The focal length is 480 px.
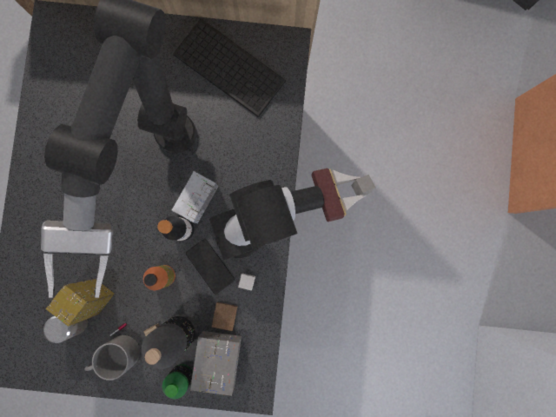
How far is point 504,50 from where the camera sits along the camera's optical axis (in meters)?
2.221

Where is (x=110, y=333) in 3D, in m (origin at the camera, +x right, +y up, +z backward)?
(-0.455, -0.339, -1.298)

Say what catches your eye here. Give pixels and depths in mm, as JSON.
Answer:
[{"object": "can", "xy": [61, 330], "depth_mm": 1178}, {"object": "box", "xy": [195, 197], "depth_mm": 1256}, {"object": "bottle", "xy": [168, 341], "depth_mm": 1045}, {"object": "phone", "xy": [209, 266], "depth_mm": 1306}]

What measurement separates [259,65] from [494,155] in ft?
4.428

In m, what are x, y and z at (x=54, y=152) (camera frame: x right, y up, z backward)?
(-0.388, 0.097, -0.827)

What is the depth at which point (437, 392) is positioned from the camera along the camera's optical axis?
210.0cm

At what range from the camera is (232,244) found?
1.123m

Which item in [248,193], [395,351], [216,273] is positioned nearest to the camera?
[248,193]

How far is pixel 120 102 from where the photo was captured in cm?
85.1

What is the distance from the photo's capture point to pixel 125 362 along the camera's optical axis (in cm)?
128.9

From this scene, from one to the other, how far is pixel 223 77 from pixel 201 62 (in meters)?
0.076

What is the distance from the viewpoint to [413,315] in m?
2.125

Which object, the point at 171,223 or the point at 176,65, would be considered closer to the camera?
the point at 171,223

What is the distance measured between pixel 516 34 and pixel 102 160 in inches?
83.23

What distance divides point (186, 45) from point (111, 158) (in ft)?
1.940

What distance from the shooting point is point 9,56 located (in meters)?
2.202

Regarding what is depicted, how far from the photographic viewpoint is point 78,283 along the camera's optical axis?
1.186 metres

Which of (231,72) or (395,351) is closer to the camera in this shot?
(231,72)
